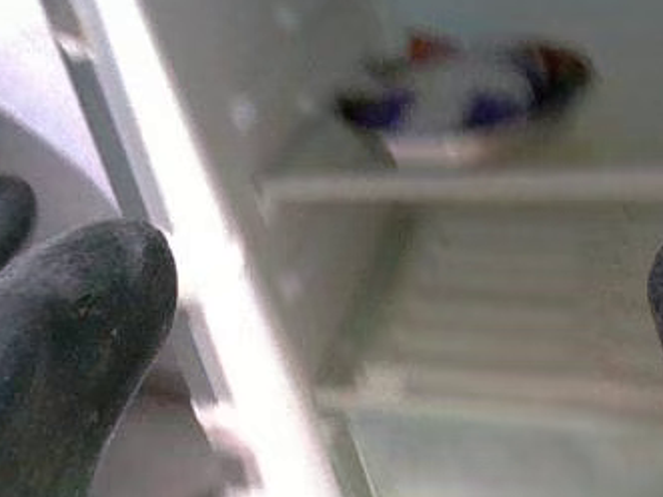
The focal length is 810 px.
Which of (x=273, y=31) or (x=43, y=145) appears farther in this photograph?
(x=43, y=145)

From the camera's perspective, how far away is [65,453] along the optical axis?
77 mm

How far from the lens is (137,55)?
38.3cm

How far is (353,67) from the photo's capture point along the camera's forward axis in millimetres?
609

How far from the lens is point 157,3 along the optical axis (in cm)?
39.0

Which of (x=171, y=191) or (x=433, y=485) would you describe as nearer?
(x=171, y=191)

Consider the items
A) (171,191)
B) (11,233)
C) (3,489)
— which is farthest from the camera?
(11,233)

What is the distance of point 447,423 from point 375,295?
0.386ft

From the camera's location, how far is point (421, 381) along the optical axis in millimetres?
548

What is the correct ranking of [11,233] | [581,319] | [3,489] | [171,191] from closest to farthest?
[3,489] → [171,191] → [581,319] → [11,233]

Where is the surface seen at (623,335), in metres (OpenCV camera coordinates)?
(0.191, 0.057, 0.532)

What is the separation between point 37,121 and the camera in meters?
1.050

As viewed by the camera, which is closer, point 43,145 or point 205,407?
point 205,407

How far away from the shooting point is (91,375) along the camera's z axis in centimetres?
8.2

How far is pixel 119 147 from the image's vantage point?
0.402 metres

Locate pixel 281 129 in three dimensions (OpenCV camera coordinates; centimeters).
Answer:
(-3.2, -7.5, 51.4)

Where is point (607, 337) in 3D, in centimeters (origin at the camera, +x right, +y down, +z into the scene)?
(18.1, 5.9, 53.3)

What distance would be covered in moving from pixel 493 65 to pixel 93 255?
439 mm

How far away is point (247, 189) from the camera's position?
47.9 cm

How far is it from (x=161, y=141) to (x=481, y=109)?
0.578 feet

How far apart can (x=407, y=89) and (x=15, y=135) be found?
2.484ft

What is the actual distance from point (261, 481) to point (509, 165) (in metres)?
0.257

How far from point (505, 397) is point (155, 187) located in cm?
26.3
